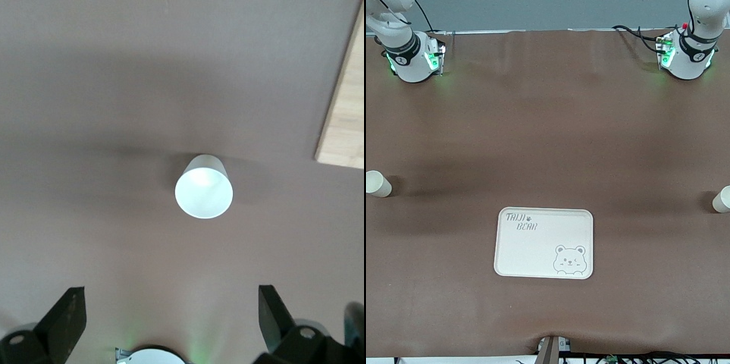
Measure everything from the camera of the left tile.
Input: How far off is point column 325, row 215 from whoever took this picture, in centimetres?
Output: 47.2 centimetres.
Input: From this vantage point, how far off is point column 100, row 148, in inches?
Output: 18.5 inches.
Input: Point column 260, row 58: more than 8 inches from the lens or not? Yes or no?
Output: Yes.
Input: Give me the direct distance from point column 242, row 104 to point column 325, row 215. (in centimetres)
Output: 22.9 centimetres.
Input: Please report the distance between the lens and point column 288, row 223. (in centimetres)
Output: 48.6 centimetres.
